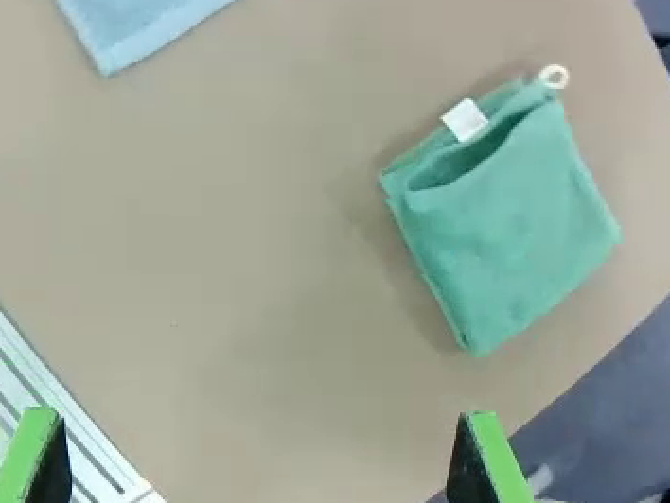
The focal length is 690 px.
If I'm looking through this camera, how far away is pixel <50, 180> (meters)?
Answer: Approximately 0.457 m.
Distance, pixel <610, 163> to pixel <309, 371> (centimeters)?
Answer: Approximately 32.9 cm.
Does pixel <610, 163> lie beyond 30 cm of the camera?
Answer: Yes.
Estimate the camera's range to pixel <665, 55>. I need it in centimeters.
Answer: Approximately 121.7 cm.
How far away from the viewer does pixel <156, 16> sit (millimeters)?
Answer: Approximately 461 mm.
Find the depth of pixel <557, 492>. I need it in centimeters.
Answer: Approximately 177.1 cm.
